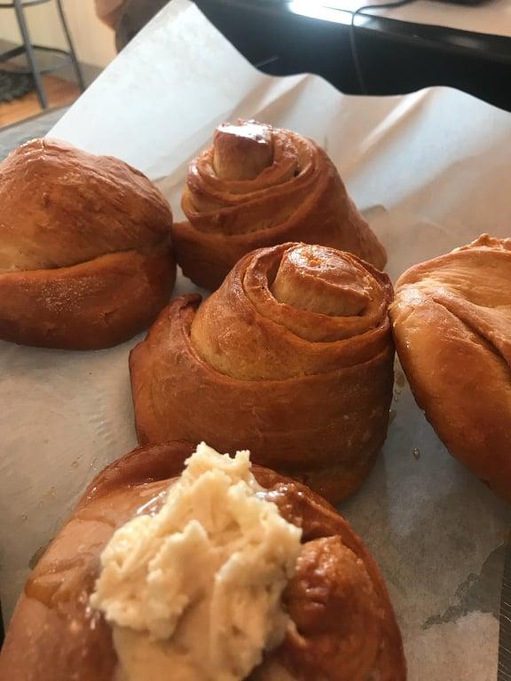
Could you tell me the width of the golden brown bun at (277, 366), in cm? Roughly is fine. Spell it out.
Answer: ten centimetres
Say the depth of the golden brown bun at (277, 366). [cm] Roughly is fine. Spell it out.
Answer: thirty-five centimetres
